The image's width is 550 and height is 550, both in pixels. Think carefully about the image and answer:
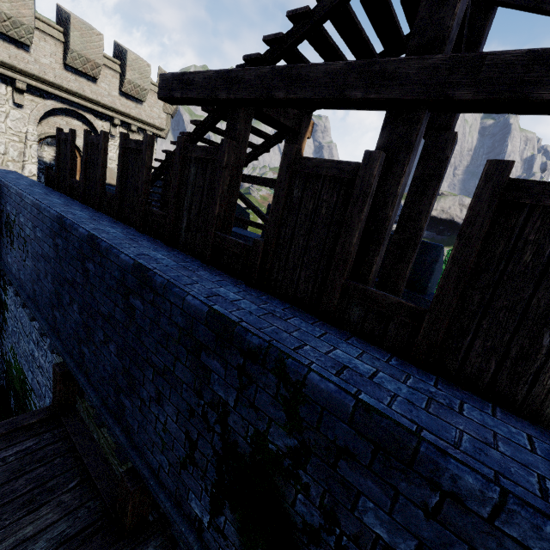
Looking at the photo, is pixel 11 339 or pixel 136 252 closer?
pixel 136 252

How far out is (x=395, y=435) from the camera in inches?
63.4

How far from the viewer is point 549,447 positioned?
1729 mm

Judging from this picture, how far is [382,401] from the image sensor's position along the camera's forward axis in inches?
70.7

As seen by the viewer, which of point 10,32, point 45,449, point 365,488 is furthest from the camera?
point 10,32

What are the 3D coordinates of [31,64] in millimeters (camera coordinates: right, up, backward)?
(-9842, 8488, -11109)

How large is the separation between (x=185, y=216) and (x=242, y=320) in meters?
2.51

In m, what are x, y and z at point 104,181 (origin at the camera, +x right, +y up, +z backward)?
(-3.79, 2.07, -6.11)

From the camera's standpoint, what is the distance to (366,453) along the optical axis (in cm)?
173

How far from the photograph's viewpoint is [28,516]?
4.00 metres

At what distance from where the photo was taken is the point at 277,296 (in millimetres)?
3324

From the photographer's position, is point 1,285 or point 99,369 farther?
point 1,285

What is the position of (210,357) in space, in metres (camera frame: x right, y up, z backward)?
(-0.62, -0.79, -2.62)

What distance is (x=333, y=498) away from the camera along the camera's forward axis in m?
1.90

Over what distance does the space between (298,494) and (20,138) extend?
16.6 m

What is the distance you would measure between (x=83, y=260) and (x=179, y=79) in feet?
10.6

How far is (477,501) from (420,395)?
2.10ft

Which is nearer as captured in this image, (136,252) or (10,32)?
(136,252)

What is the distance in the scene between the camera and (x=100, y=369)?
4.29 m

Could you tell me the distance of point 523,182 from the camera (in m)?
1.90

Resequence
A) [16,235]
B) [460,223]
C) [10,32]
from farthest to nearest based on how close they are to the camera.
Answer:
[460,223] > [10,32] > [16,235]

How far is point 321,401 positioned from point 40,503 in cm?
520

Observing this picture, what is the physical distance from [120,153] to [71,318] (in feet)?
10.7
